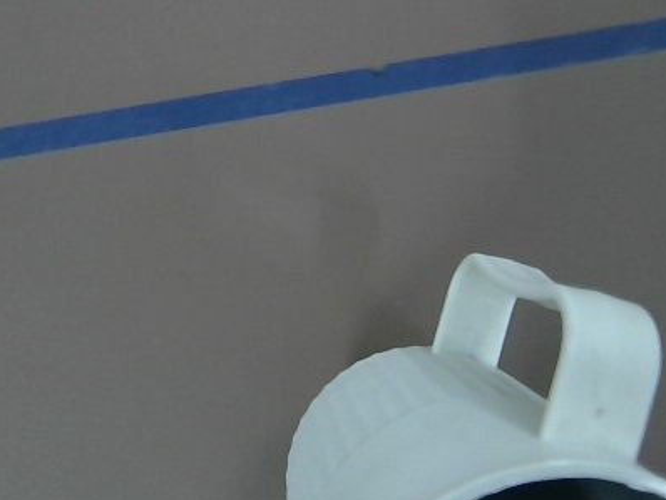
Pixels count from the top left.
### What's the distance to point column 663, row 385 from the camera position? A rough figure will do.
About 26 centimetres

### What's the camera's distance to point column 179, row 25? A rough figure will do.
About 24 centimetres

### How far from the camera would you say point column 119, row 467 is? A rough figure will do.
About 25 centimetres

### From the viewpoint of this shot, is point column 660, row 300 under 17 centimetres away?
No

### From where this photo was taken, how far away is point column 658, row 201? A rough figure will do.
About 26 centimetres

